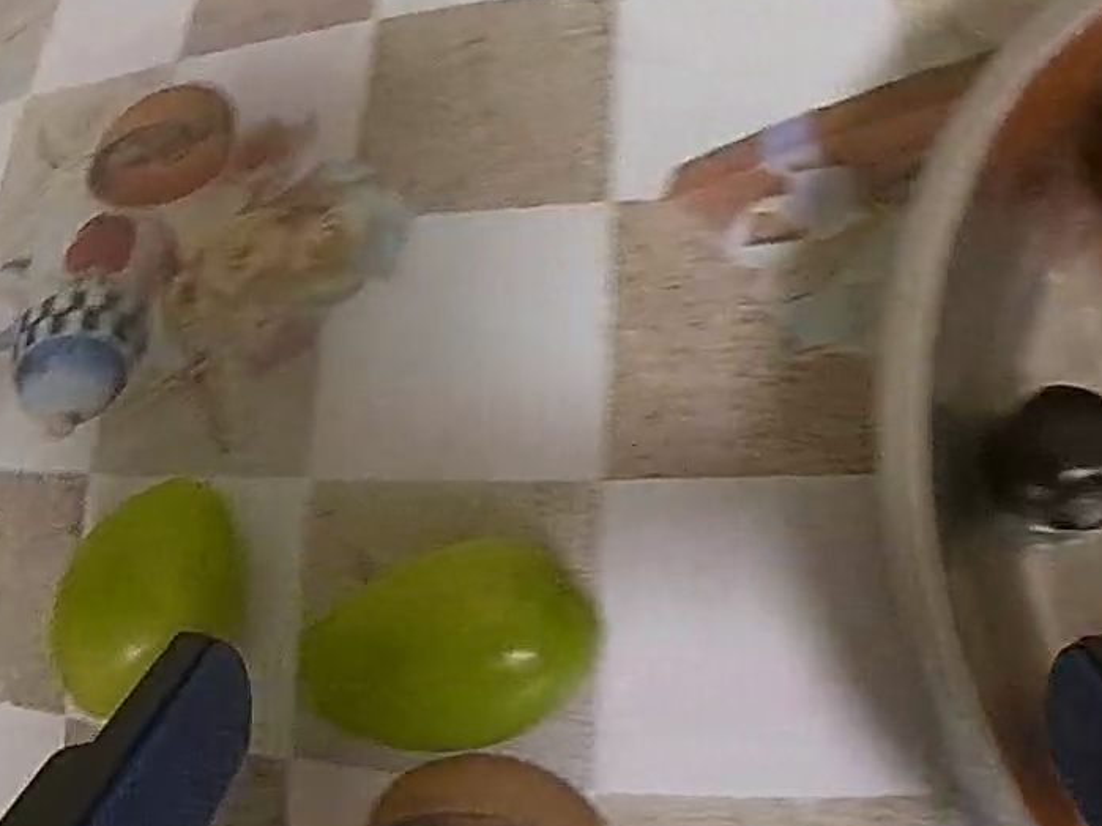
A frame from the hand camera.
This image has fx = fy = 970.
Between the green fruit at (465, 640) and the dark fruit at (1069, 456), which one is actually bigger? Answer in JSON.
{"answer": "green fruit"}
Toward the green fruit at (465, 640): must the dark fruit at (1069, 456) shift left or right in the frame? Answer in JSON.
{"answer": "left"}
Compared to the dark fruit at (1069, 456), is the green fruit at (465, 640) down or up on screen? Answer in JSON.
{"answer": "down"}
